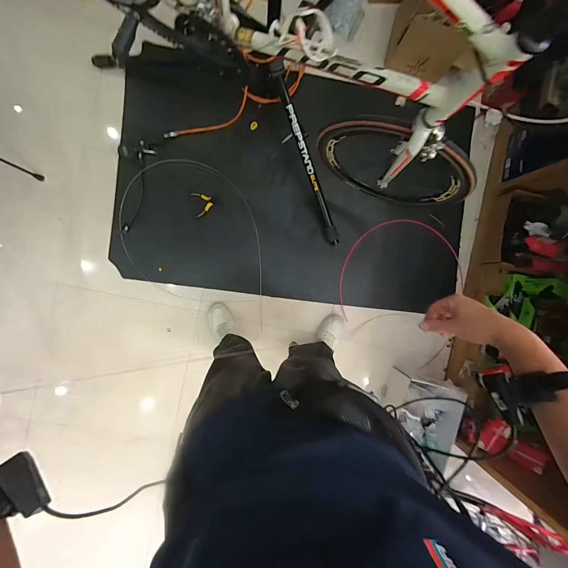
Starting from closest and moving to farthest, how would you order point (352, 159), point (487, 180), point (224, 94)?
point (352, 159) < point (224, 94) < point (487, 180)

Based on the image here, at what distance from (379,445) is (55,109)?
1.680 metres

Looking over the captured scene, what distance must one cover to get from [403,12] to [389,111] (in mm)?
518

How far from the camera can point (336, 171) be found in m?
1.118

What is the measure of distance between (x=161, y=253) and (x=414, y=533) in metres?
1.305

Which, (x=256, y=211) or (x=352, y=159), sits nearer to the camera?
(x=352, y=159)

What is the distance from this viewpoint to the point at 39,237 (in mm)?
1263

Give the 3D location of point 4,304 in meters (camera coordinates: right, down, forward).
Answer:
(-1.215, 0.088, 1.276)

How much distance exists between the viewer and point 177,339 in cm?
133.3

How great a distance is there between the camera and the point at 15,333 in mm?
1283

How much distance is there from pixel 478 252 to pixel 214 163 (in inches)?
50.88

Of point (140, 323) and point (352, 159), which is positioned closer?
point (352, 159)

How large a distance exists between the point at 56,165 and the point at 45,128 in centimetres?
15.7

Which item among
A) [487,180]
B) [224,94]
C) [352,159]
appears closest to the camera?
[352,159]

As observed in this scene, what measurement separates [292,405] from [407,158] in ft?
2.140

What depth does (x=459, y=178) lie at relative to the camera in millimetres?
810

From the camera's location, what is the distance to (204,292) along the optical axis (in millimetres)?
1303

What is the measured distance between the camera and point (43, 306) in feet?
4.225

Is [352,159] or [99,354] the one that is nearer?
[352,159]

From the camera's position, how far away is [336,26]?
1.284 metres

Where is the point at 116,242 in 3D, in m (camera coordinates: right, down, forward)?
(-0.738, -0.184, 1.290)

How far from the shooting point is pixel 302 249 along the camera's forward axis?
1.421m

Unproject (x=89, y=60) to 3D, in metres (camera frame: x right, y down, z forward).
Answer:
(-0.811, -0.933, 1.223)
